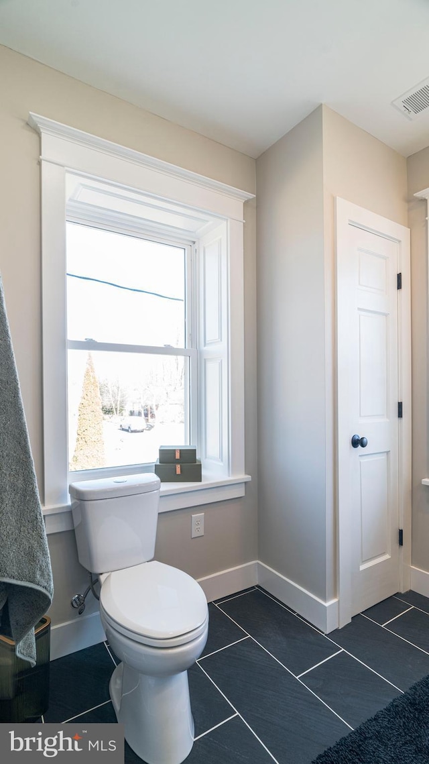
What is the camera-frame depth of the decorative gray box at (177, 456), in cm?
200.8
